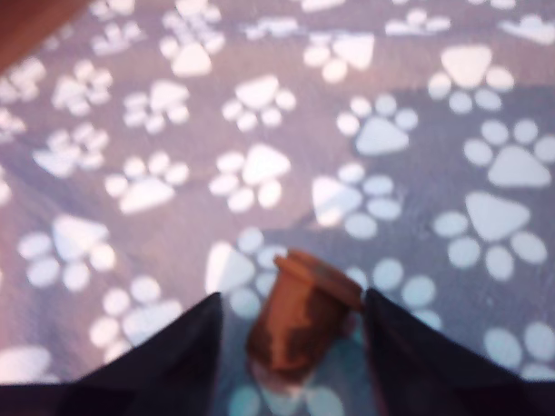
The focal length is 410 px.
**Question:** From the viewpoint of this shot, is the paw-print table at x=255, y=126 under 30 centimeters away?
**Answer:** Yes.

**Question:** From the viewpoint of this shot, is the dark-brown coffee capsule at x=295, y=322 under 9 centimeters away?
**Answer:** No.

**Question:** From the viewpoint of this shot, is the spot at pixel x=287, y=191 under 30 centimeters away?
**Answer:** Yes.

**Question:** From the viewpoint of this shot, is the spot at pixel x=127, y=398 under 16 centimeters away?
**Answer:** Yes.

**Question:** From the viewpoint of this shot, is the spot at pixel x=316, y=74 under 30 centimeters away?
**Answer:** Yes.

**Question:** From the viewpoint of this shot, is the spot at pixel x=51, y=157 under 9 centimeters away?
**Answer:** No.

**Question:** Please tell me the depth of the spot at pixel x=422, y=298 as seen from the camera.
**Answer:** 13.4 centimeters.

